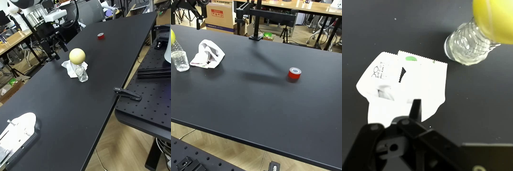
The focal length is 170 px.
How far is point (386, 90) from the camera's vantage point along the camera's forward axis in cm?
29.4

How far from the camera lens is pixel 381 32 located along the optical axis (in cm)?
28.5

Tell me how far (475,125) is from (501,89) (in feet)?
0.269

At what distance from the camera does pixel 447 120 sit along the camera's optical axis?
0.321m

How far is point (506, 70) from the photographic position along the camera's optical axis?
315 mm

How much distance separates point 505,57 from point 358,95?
0.877 ft

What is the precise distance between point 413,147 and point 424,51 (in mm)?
217

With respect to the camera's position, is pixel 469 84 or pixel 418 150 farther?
pixel 469 84

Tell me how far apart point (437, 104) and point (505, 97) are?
13.2 cm

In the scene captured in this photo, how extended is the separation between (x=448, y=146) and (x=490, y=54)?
10.17 inches

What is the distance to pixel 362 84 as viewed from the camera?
28.9 cm

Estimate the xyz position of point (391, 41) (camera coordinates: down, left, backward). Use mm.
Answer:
(-72, 58, -289)

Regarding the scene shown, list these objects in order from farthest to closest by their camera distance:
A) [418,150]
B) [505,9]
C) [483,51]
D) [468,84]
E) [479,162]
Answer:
[468,84] → [483,51] → [505,9] → [418,150] → [479,162]

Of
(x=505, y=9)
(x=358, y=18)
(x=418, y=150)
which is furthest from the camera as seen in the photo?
(x=358, y=18)

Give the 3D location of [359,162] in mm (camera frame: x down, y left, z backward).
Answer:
(36, 31, -82)

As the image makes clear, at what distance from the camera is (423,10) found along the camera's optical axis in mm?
285

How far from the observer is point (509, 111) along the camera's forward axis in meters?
0.330

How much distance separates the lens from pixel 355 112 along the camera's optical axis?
303 mm

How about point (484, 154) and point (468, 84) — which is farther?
point (468, 84)

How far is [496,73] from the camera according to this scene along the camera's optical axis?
0.314 meters

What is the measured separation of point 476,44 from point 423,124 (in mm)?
181

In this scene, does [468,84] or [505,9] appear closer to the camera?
[505,9]

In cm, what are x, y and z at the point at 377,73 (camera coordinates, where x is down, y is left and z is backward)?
(-1.9, 8.3, -29.1)
